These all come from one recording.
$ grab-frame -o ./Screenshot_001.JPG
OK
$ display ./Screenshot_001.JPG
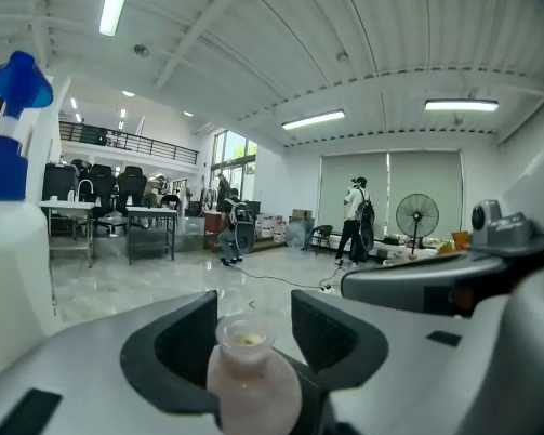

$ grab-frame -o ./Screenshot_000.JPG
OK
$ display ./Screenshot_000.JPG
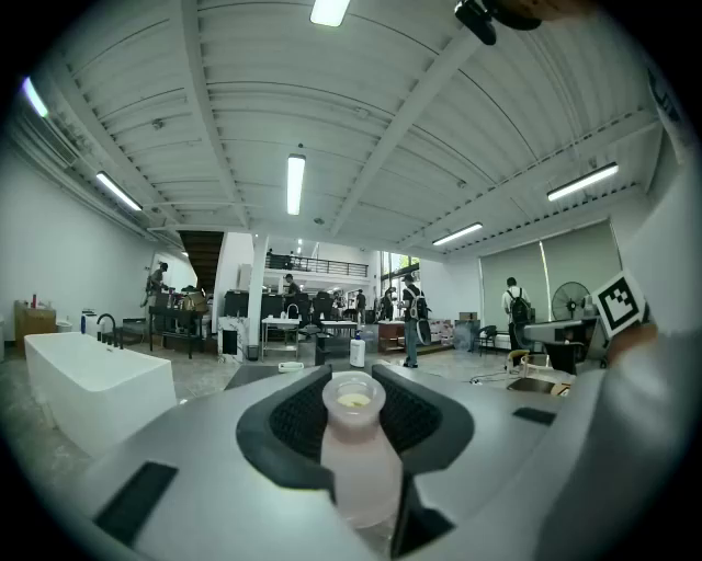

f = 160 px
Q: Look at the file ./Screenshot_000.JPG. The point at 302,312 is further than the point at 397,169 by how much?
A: around 2.23 meters
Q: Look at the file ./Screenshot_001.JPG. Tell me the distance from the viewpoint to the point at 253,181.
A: around 6.89 meters
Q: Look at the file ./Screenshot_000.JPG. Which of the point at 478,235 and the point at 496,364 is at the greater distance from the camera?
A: the point at 478,235
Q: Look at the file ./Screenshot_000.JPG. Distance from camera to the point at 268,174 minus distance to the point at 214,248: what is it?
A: around -1.74 meters
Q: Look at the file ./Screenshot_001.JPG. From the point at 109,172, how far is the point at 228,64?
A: around 3.01 meters
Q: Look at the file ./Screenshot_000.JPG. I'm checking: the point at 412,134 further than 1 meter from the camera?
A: yep
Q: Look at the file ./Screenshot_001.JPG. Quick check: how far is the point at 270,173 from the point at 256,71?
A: around 4.23 meters
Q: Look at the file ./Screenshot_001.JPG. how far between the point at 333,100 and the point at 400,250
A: around 3.92 meters
